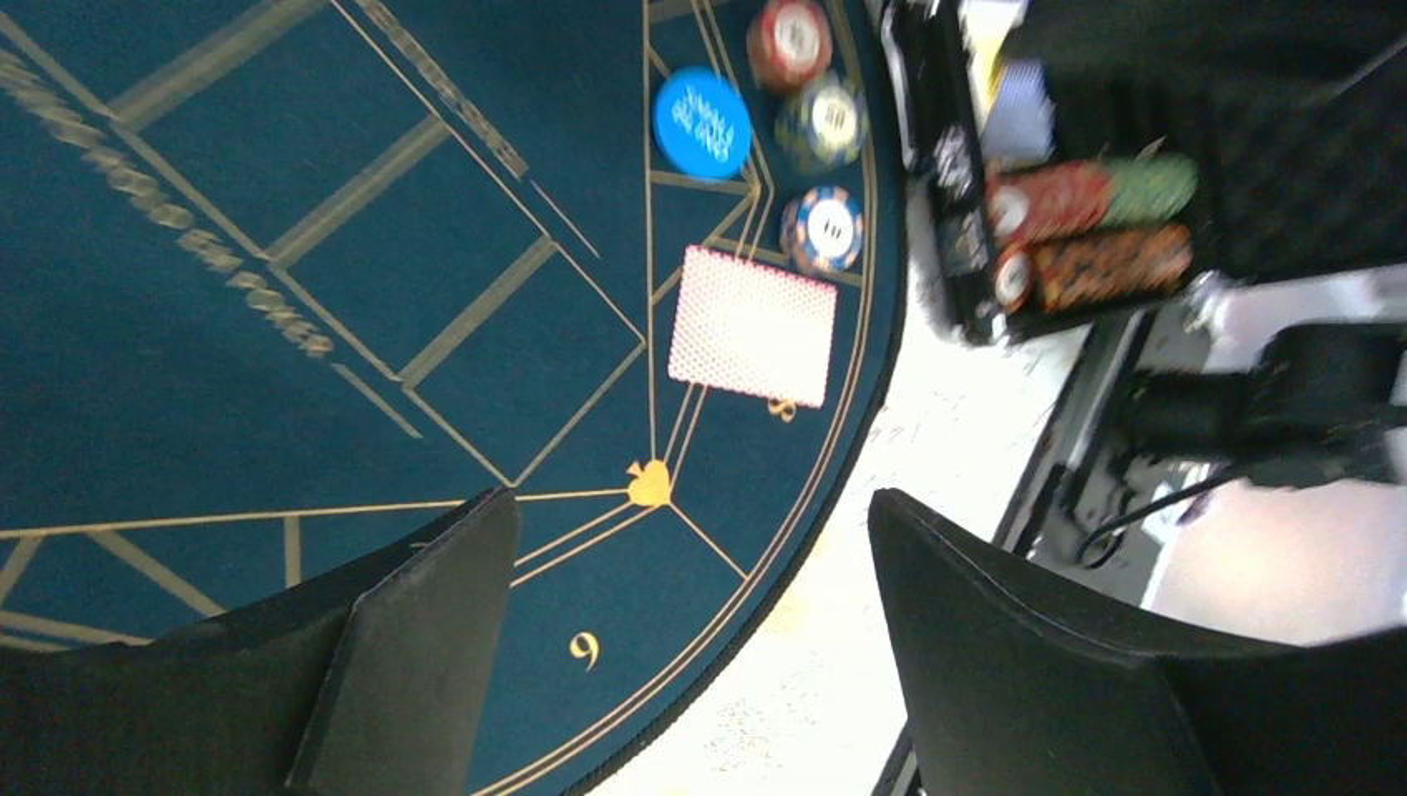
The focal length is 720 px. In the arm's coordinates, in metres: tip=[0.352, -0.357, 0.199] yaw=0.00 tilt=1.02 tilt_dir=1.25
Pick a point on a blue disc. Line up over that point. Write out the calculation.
Blue disc: at (701, 111)
Going straight down, the gripper lands at: (513, 474)
Offset right in the picture ~ 0.079 m
Offset up in the picture ~ 0.170 m
Picture right, in the arm's axes = (cos(yaw), sin(yaw)) = (cos(0.00), sin(0.00)) = (1.000, 0.000)
Picture up, in the arm's axes = (-sin(yaw), cos(yaw)) = (0.000, 1.000)
Move = offset right * picture right + offset up * picture up = 0.079 * (1.000, 0.000) + 0.170 * (0.000, 1.000) = (0.079, 0.170) m
New position = tip + move = (0.352, -0.357) + (0.079, 0.170) = (0.431, -0.187) m
Length of the move = sqrt(0.079**2 + 0.170**2) = 0.187 m
Lined up to begin with (within 0.02 m)? 0.187 >= 0.02, so no
